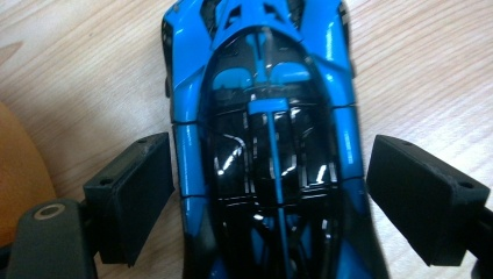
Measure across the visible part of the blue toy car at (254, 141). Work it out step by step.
Physical span: about 6.0 cm
Edge pixels: (177, 149), (357, 131)
Apparent span = sqrt((357 - 177)^2 + (149 - 131)^2) = 181 px
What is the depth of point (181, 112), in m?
0.08
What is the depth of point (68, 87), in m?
0.11
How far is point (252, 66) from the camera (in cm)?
7.8
